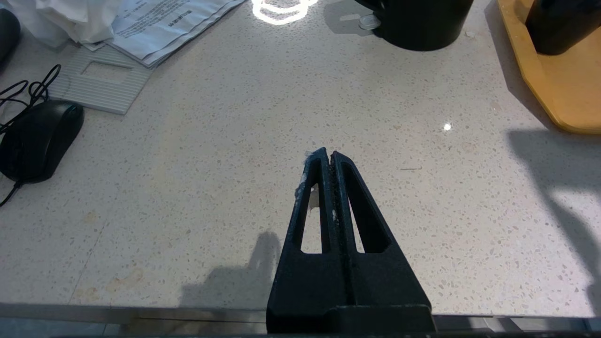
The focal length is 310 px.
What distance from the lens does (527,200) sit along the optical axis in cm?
33.4

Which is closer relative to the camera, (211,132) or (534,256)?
(534,256)

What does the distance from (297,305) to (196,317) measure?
25.8 centimetres

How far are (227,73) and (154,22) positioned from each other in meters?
0.168

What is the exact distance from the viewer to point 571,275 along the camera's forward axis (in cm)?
29.5

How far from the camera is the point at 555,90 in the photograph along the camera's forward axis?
40.6 cm

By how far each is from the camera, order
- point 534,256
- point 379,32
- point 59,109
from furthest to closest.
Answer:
1. point 379,32
2. point 59,109
3. point 534,256

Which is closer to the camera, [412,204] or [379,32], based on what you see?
[412,204]

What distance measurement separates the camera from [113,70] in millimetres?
435

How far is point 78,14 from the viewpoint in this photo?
1.427ft

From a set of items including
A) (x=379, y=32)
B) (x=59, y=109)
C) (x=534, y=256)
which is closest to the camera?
(x=534, y=256)

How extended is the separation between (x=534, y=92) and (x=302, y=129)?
0.968 feet

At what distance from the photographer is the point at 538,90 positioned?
378mm

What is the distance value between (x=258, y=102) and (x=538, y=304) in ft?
1.235

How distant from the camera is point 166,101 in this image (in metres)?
0.410

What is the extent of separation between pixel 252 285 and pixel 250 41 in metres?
0.357

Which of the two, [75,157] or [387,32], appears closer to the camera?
[75,157]

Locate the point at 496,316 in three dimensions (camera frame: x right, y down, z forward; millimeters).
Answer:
(182, 135, 281)

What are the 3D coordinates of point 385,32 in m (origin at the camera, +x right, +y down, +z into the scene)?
(0.126, -0.209, 0.456)

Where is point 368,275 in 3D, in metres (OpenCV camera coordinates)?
(0.018, 0.028, 0.081)

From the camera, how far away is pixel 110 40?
1.478 ft

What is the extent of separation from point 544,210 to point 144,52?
546 mm

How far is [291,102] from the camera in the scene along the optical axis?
0.406 metres
